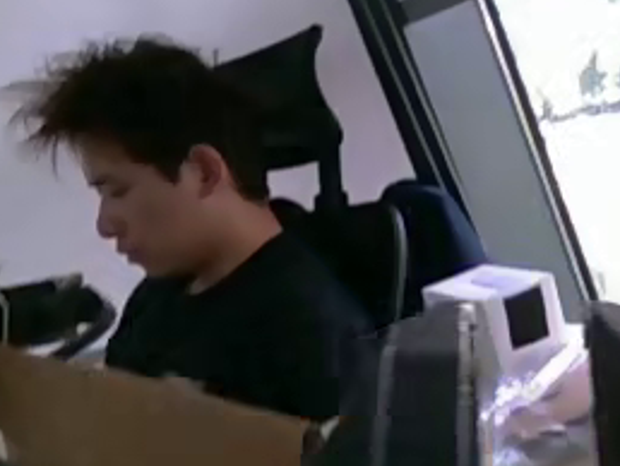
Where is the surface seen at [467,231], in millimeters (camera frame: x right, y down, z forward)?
(163, 0, 961)

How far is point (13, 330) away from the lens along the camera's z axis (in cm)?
25.6

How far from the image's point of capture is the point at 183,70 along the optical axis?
92.9cm

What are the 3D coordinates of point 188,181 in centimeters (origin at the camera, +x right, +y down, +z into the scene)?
(-11.2, -4.7, 93.1)

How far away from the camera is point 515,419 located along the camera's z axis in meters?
0.584

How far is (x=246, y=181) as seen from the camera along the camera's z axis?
3.123 feet

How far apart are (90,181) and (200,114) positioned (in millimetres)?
127

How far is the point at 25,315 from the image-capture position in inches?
10.19

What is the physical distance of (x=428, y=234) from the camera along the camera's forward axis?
93.7 centimetres

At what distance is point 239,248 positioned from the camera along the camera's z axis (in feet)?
3.125

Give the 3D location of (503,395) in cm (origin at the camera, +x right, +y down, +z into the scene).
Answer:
(13.2, 11.1, 62.6)

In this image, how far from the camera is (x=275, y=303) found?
3.028 ft

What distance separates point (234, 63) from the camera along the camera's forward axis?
957mm
